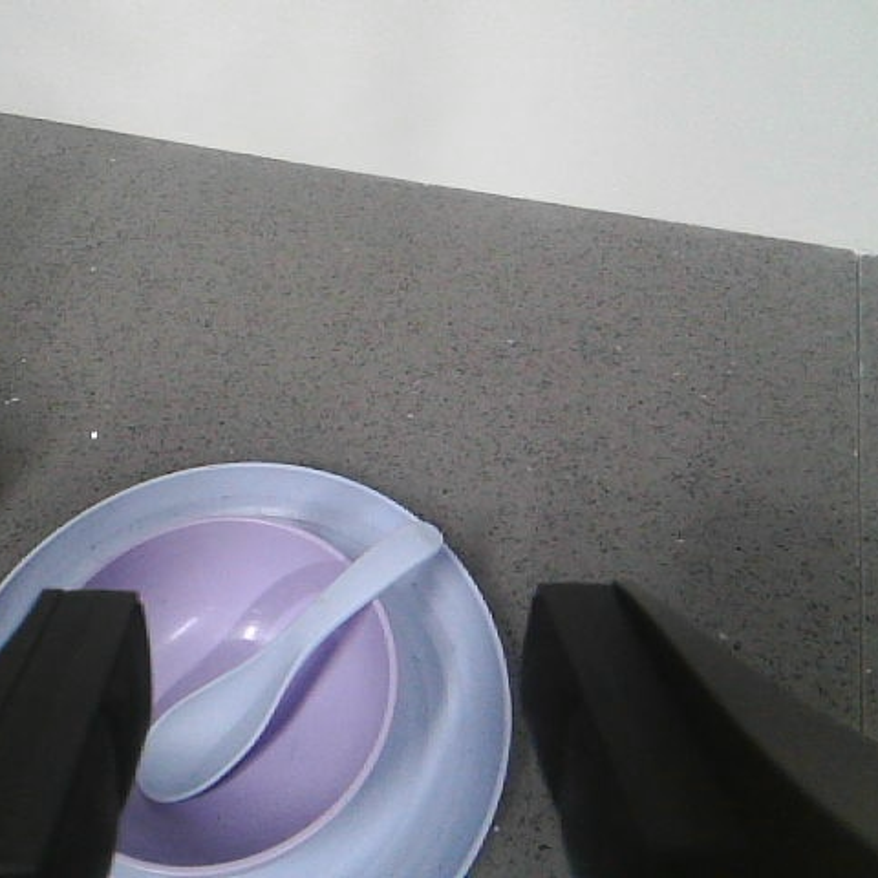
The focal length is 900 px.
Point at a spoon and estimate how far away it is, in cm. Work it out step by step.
Position in the image: (202, 736)
Opposite edges: (144, 794), (417, 521)
Span in the image = sqrt((417 - 144)^2 + (794 - 521)^2) = 386 px
Physical span ≈ 14.8 cm
Distance from the camera = focal length * physical span / span in the image = 900 * 14.8 / 386 = 34.5 cm
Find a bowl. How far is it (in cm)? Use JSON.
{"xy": [417, 818], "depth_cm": 33.8}
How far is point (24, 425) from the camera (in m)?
0.503
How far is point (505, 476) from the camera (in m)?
0.459
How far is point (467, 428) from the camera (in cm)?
48.2
